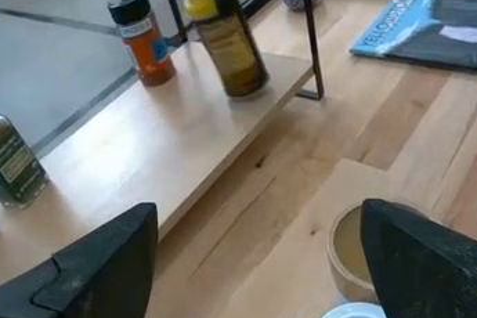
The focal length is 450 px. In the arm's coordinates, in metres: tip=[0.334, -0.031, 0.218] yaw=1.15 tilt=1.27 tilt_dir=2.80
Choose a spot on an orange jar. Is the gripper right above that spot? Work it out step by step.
Orange jar: at (141, 38)
Spot straight below the gripper: below the picture
Gap right in the picture ≈ -0.121 m
Gap up in the picture ≈ 0.392 m
Picture right, in the arm's axes = (cos(yaw), sin(yaw)) = (cos(1.15), sin(1.15)) = (0.408, 0.913)
Picture up, in the arm's axes = (-sin(yaw), cos(yaw)) = (-0.913, 0.408)
Move = gap right × picture right + gap up × picture up = -0.121 × (0.408, 0.913) + 0.392 × (-0.913, 0.408) = (-0.407, 0.049) m
New position = tip + move = (0.334, -0.031) + (-0.407, 0.049) = (-0.073, 0.018) m
Length of the move = √((-0.407)² + 0.049²) = 0.410 m
Lined up (within 0.02 m)? 0.410 ≥ 0.02, so no
